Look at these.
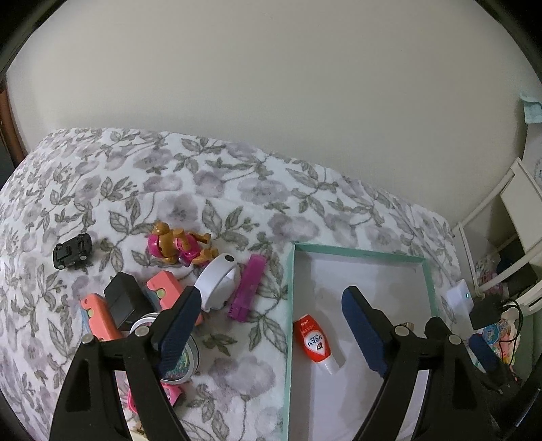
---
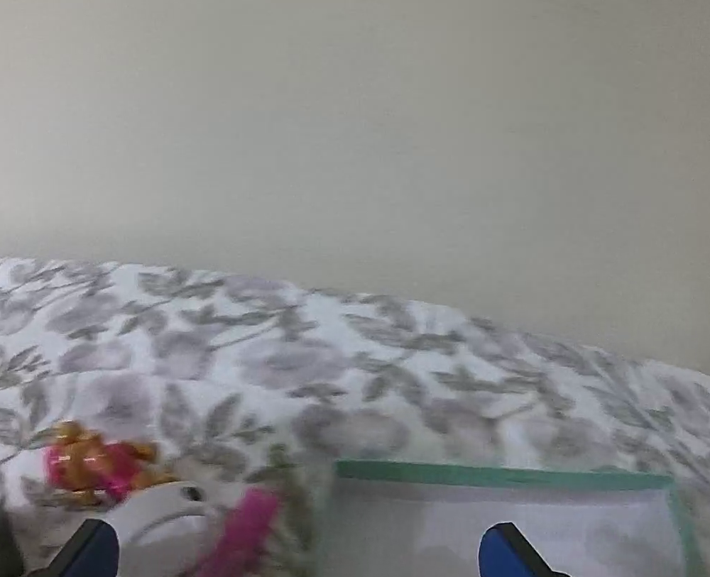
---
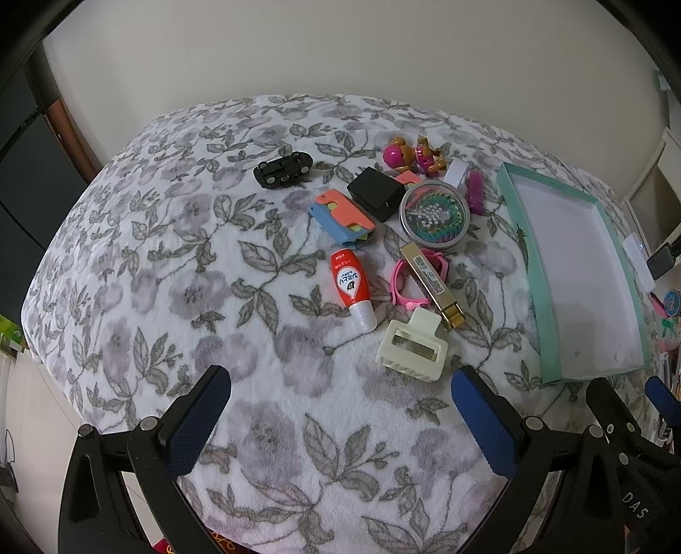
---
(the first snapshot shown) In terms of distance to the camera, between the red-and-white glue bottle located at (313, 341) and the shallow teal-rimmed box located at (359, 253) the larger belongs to the shallow teal-rimmed box.
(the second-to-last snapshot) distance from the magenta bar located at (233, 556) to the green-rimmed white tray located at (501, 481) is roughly 15 centimeters
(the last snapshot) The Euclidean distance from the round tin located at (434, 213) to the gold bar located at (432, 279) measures 8 centimeters.
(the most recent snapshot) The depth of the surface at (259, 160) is 33 centimeters.
